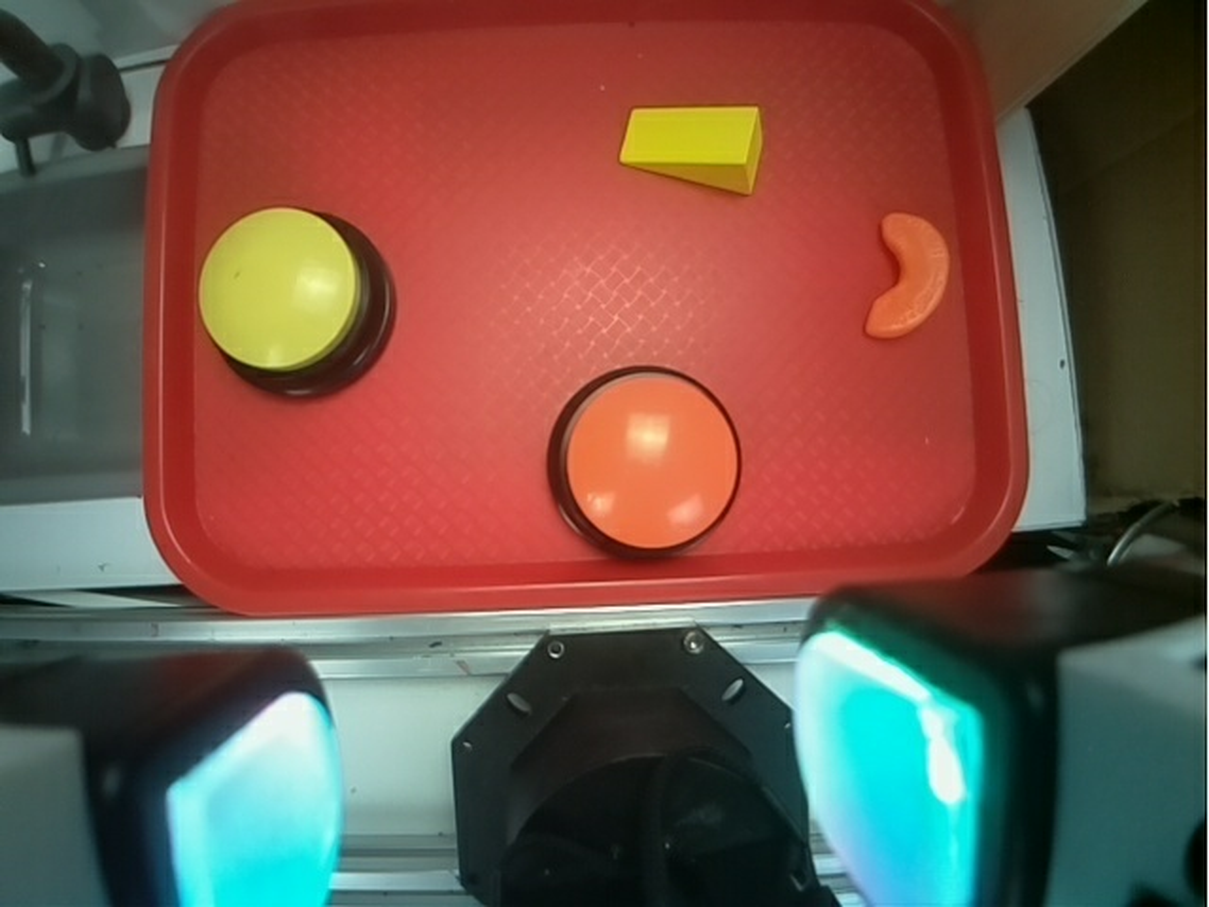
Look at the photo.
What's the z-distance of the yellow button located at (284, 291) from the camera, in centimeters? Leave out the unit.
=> 25.5
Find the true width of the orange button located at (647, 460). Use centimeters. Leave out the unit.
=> 7.9
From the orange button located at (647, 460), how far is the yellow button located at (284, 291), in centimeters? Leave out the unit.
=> 16.6
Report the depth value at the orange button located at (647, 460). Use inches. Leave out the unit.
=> 10.0
